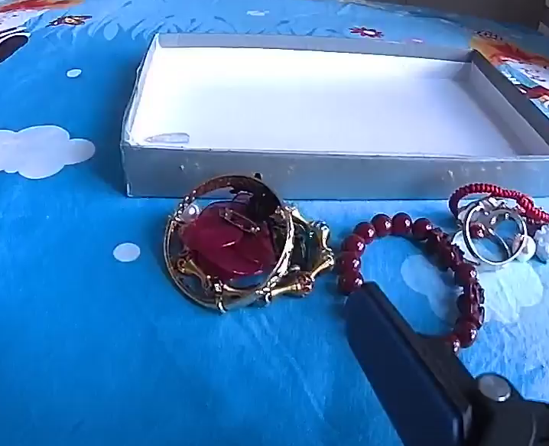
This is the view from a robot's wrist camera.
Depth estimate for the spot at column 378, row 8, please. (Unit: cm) approx. 57.6 centimeters
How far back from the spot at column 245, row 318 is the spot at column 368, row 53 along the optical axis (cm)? approx. 18.3 centimeters
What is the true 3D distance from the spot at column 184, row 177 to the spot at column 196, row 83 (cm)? approx. 12.8 centimeters
